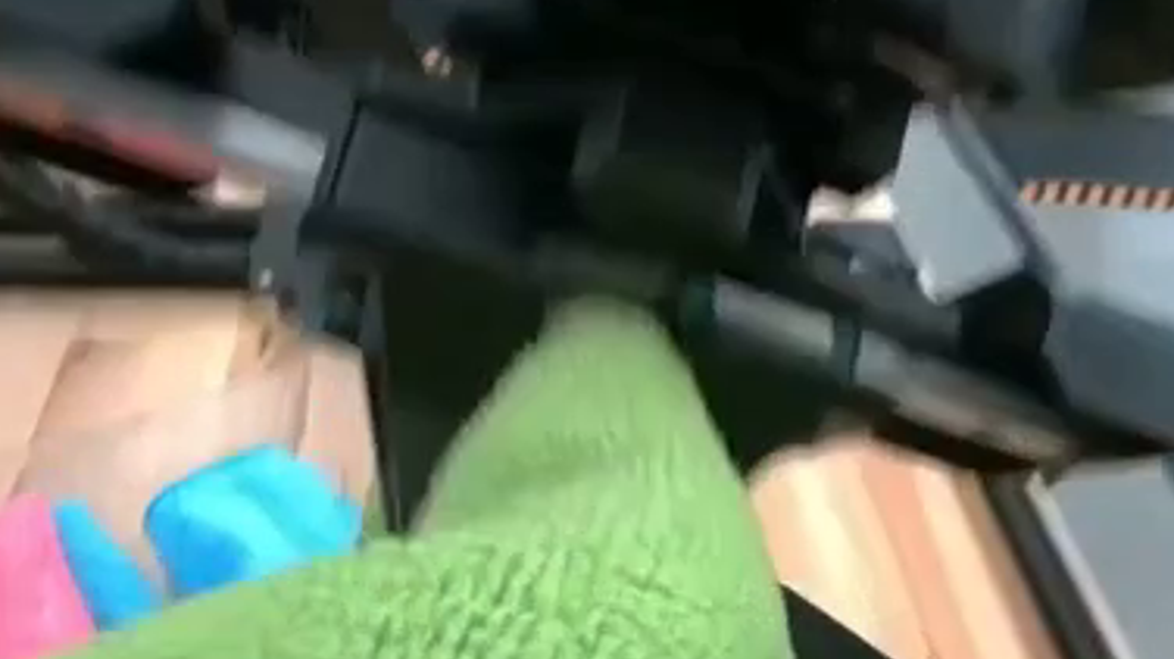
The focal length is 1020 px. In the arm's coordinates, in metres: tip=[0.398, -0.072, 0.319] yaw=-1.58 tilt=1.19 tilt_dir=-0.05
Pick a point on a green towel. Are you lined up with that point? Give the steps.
Green towel: at (591, 379)
Where the gripper would land if lowered vertically: below the picture
Gap right in the picture ≈ -0.016 m
Gap up in the picture ≈ 0.017 m
Picture right, in the arm's axes = (cos(yaw), sin(yaw)) = (cos(-1.58), sin(-1.58)) = (-0.009, -1.000)
Picture up, in the arm's axes = (-sin(yaw), cos(yaw)) = (1.000, -0.009)
Move = gap right * picture right + gap up * picture up = -0.016 * (-0.009, -1.000) + 0.017 * (1.000, -0.009) = (0.017, 0.016) m
Goal = tip + move = (0.398, -0.072) + (0.017, 0.016) = (0.415, -0.056) m
Length of the move = sqrt(0.017^2 + 0.016^2) = 0.023 m
Lined up (within 0.02 m)? 0.023 >= 0.02, so no
